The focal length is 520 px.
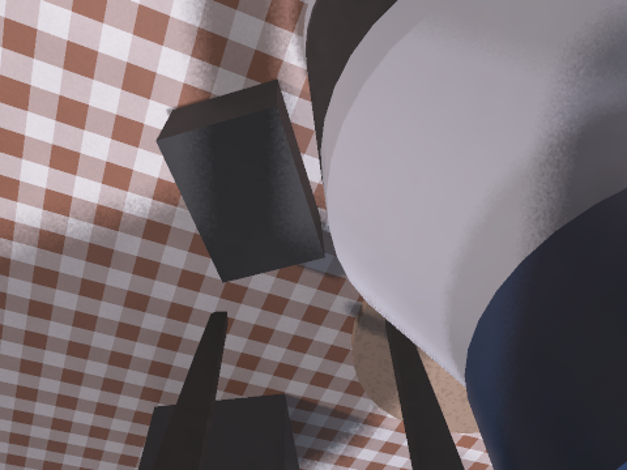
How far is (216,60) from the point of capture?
125 millimetres

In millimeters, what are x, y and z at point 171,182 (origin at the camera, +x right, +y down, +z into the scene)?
(-39, -15, 142)

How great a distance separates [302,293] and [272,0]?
8.7 centimetres

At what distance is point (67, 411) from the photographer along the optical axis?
19.1 cm

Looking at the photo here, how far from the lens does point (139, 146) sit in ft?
0.447

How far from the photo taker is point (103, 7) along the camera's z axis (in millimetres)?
118

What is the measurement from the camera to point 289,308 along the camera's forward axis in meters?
0.169

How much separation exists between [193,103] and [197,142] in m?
0.021

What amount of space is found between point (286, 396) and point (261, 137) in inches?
4.41

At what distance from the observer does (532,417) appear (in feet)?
0.090

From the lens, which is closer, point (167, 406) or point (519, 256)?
point (519, 256)

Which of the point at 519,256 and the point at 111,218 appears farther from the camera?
the point at 111,218

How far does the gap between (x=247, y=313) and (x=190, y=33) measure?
88 mm

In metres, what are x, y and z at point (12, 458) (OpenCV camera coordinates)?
(-0.120, 0.089, 0.204)

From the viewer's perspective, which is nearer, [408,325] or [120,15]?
[408,325]

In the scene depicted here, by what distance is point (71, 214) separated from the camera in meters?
0.146

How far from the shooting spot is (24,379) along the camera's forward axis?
18.1 cm
